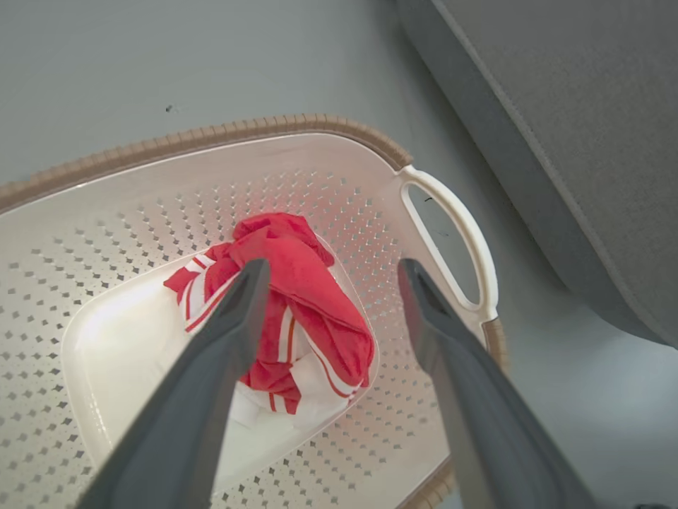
pixel (648, 284) farther than the cream basket at (106, 191) by (m) ... 0.077
spatial distance pixel (245, 157) to the cream basket at (106, 191) (m) ... 0.085
pixel (382, 428) range from camera (m) ... 0.237
pixel (73, 347)–pixel (345, 483) distance (m) ... 0.224
pixel (551, 49) distance from viewpoint (m) ... 0.274
